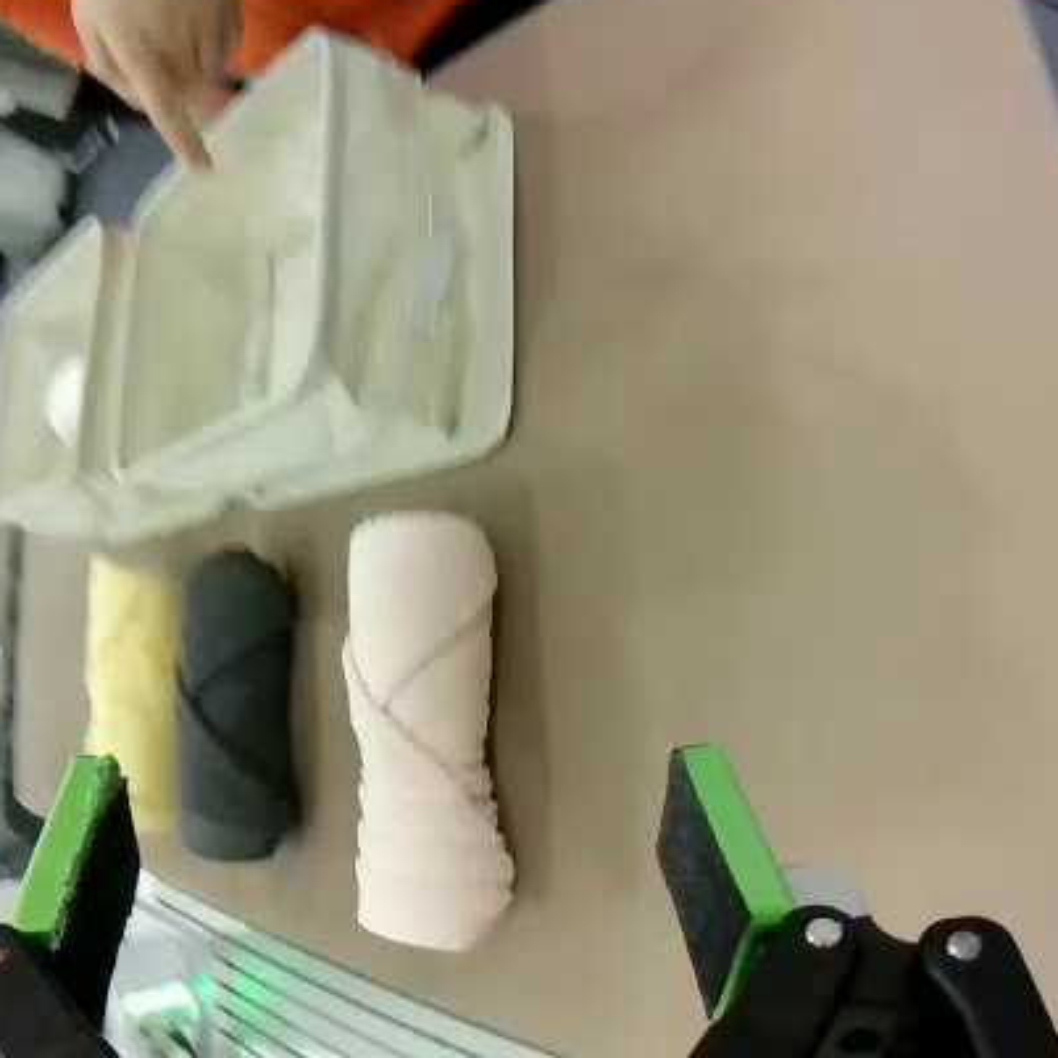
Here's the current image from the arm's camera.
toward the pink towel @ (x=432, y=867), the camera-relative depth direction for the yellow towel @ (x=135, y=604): closer
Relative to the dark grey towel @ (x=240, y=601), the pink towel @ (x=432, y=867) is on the right in the image.
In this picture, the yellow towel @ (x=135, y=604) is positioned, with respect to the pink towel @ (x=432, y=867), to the left.
